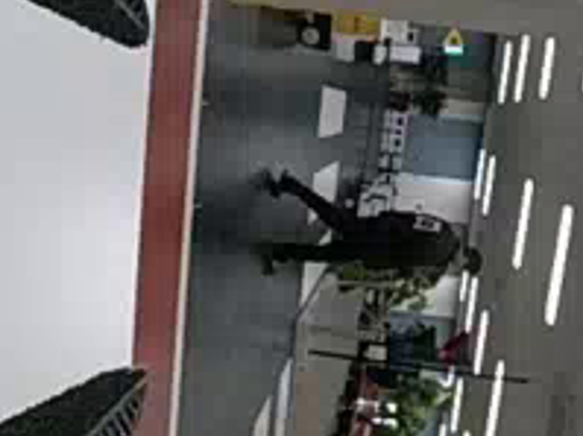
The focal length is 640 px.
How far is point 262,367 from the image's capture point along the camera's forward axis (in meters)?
5.583

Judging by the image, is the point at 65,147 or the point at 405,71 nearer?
the point at 65,147

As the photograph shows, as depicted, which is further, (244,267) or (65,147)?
(244,267)

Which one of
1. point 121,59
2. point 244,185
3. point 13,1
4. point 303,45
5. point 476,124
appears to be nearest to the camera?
point 13,1

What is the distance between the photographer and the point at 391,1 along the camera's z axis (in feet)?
7.439

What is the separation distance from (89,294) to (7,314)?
0.345 feet

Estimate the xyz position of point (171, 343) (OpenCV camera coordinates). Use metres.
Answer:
(-0.600, 0.649, 3.436)

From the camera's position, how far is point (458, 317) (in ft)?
31.521

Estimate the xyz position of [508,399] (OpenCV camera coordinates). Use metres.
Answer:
(2.856, 2.410, 8.071)

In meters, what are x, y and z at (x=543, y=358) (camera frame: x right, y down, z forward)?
(2.681, 1.511, 6.458)

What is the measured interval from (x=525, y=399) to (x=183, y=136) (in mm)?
5666

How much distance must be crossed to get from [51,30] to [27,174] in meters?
0.102

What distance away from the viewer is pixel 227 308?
4363 mm

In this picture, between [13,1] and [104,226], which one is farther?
[104,226]

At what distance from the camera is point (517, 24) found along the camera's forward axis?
2412mm

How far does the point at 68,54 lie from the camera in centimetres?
50.3

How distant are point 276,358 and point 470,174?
203.69 inches

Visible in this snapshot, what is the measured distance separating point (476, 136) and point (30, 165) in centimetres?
990.5

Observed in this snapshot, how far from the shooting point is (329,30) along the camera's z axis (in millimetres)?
5111

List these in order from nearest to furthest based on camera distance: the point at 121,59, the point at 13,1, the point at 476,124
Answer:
the point at 13,1 < the point at 121,59 < the point at 476,124

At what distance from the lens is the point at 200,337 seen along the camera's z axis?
390.6cm

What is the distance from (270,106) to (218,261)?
1.356m

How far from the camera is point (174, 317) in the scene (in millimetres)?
3416
